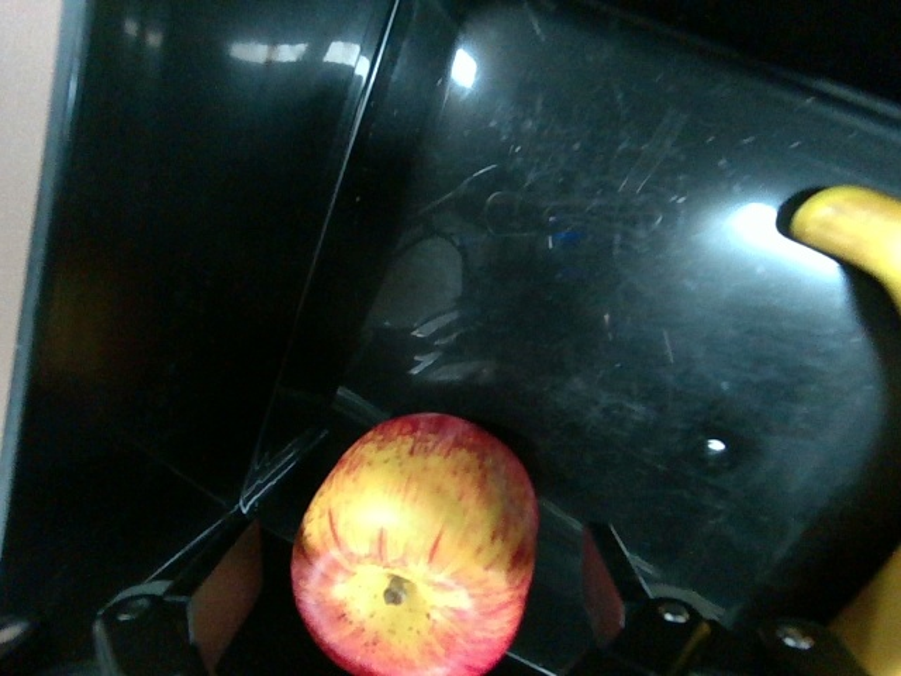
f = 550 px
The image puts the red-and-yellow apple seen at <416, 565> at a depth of 133 mm.
